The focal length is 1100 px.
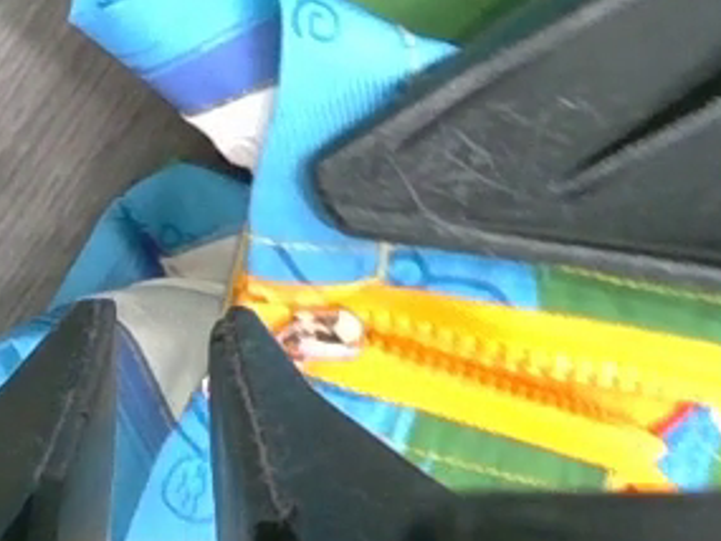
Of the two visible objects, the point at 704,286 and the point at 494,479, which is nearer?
the point at 704,286

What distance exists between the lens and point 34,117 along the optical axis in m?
0.23

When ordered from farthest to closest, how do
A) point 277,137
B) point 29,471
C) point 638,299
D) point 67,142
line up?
point 67,142 > point 638,299 > point 277,137 > point 29,471

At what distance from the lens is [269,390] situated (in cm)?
10.8

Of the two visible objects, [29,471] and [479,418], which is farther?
[479,418]

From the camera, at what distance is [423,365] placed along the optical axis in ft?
0.60

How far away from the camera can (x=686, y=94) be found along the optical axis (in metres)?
0.16

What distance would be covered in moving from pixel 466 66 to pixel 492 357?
0.05 metres

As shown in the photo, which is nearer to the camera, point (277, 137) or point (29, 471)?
point (29, 471)

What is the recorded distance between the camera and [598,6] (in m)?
0.15

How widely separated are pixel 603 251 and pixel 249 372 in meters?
0.07

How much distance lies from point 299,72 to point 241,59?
0.40 inches

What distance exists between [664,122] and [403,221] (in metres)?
0.04

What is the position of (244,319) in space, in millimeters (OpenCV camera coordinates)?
(-15, 6, 135)

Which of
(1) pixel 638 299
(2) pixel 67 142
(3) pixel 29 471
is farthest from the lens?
(2) pixel 67 142

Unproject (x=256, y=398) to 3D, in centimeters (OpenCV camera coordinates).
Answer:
(-1.0, 1.2, 10.5)

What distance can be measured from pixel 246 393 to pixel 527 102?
72 mm

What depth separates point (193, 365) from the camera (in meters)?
0.20

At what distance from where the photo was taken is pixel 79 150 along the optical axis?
238 mm

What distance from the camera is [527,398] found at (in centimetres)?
19.1

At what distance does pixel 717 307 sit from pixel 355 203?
70 millimetres

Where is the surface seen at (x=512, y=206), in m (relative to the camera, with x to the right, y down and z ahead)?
(0.021, -0.010, 0.163)

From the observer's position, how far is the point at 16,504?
77 mm
